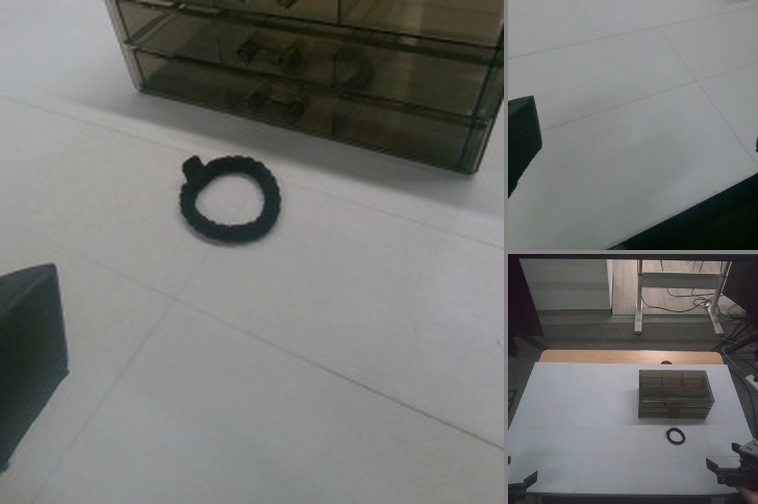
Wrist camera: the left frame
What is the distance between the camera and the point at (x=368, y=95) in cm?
24.1
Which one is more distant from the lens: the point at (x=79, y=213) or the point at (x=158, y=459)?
point at (x=79, y=213)
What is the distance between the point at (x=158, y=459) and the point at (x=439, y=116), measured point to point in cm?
20.6
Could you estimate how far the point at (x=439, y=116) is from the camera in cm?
23.0
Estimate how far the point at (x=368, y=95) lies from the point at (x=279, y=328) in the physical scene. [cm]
13.1
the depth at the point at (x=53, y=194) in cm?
27.7
